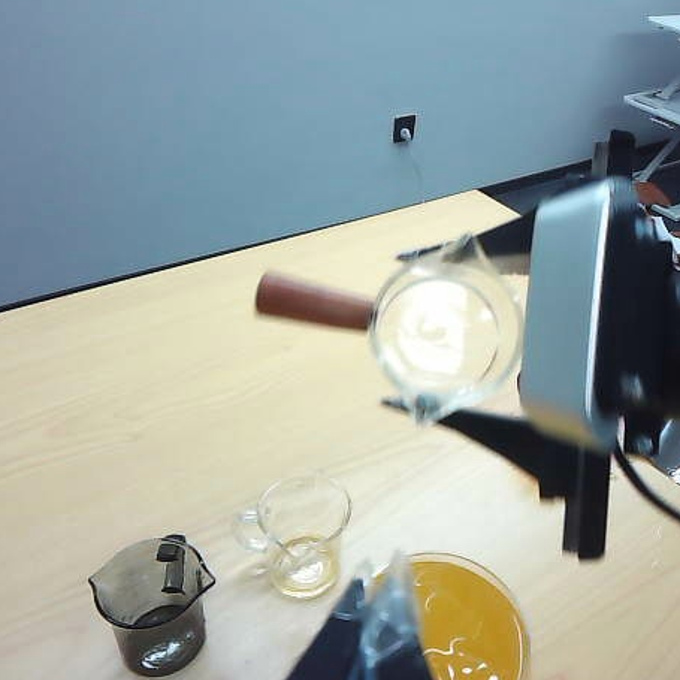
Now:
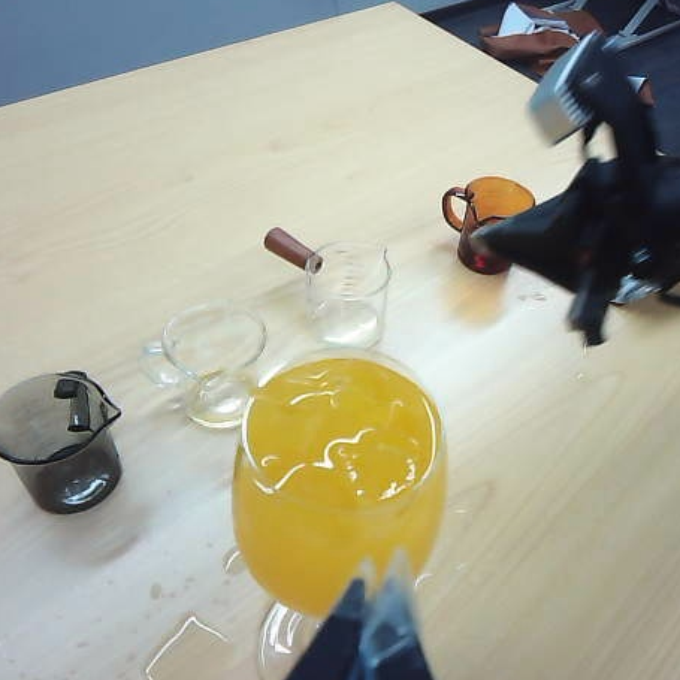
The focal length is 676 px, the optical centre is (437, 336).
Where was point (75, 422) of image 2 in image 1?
[168, 584]
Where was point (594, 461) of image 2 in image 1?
[670, 660]
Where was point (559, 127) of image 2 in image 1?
moved
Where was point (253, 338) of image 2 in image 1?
[336, 505]
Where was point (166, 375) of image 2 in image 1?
[256, 541]
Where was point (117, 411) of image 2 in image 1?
[212, 579]
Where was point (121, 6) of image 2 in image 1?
[232, 177]
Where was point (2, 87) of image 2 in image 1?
[120, 242]
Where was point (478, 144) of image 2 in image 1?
hidden
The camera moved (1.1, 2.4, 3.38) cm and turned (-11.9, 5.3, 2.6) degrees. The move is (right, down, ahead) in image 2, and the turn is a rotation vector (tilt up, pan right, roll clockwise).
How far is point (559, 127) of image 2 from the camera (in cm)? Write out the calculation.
Same point in image 1: it moved, so can't triangulate
Estimated depth ≈ 31.1 cm
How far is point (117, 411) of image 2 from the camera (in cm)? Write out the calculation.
Same point in image 1: (212, 579)
Lens distortion: small
Corrected for the turn = (212, 579) rotated by (11.9, -5.3, -2.6) degrees = (162, 446)
Disparity in x = 162 - 117 = 45 px
Pixels from centre = 162 - 437 = -275 px
Depth = (focal length · move right - pixels from centre · move ahead) / disparity = (676 · 1.1 - (-275) · 3.38) / 45 = (743.6 - (-929.5)) / 45 = 1673.1 / 45 = 37.2 cm
